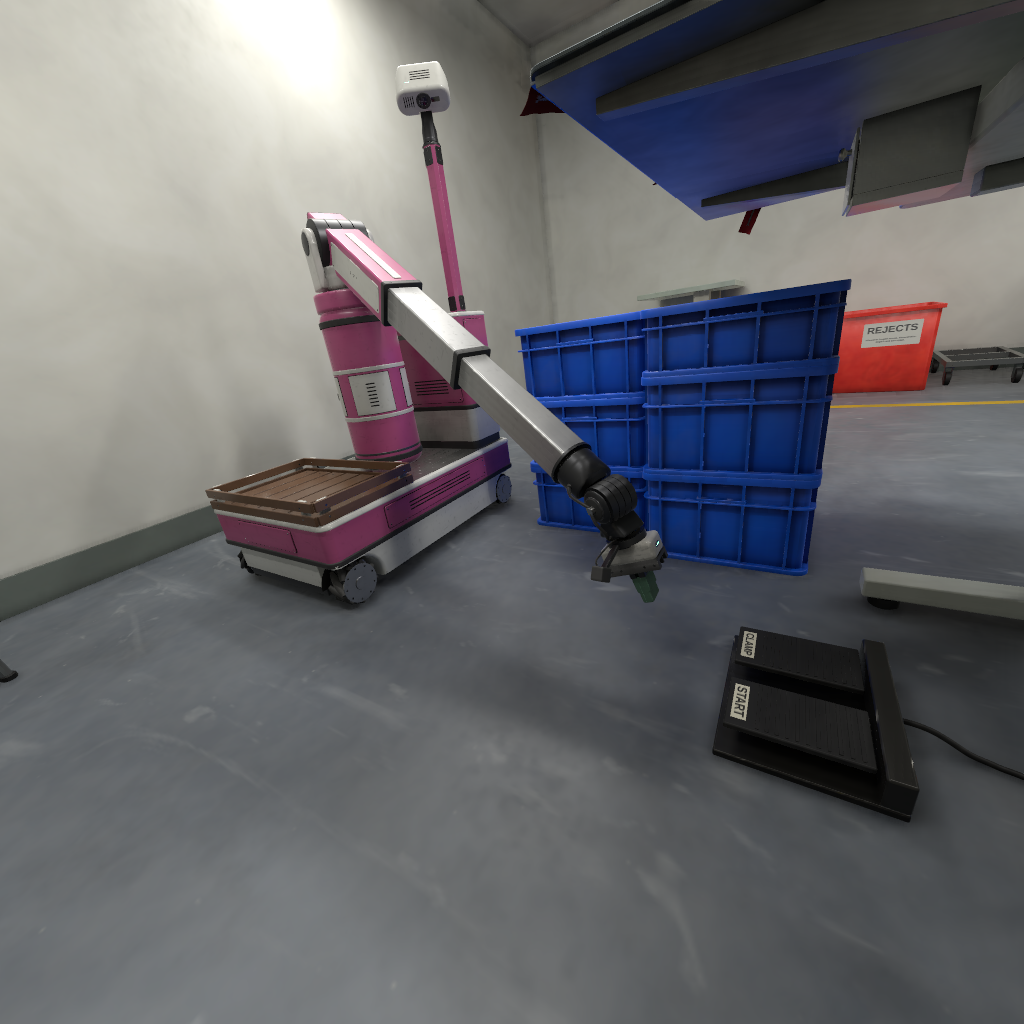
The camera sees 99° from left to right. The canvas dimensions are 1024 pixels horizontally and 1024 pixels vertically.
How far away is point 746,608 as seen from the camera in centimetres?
93.3

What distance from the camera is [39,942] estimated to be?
529mm

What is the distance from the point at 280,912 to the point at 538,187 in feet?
15.275

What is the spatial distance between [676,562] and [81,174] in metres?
2.222

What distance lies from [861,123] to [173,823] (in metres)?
1.334

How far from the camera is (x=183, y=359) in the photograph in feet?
5.544

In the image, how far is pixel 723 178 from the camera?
68.0cm

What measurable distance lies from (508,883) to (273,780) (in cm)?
41.6

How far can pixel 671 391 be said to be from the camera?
101.1cm

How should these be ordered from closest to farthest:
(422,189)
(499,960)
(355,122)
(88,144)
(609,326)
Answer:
(499,960) < (609,326) < (88,144) < (355,122) < (422,189)

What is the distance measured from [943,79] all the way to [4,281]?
84.47 inches

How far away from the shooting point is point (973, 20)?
27.8 centimetres

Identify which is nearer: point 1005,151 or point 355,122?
point 1005,151

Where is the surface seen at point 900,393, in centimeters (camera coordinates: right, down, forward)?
(226.9, -69.2, 253.2)

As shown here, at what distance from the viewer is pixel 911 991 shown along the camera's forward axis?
0.401 metres

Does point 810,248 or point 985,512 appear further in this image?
point 810,248

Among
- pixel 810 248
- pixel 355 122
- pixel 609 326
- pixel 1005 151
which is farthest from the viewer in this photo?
pixel 810 248

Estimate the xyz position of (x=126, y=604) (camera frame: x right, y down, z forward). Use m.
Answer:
(-1.187, 0.285, 1.335)

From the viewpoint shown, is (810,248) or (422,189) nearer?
(422,189)

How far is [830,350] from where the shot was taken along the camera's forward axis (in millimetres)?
842

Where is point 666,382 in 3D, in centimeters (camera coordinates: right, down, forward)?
(35.5, -29.7, 99.6)

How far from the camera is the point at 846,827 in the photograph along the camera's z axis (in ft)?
1.736

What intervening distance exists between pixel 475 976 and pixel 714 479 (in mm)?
955
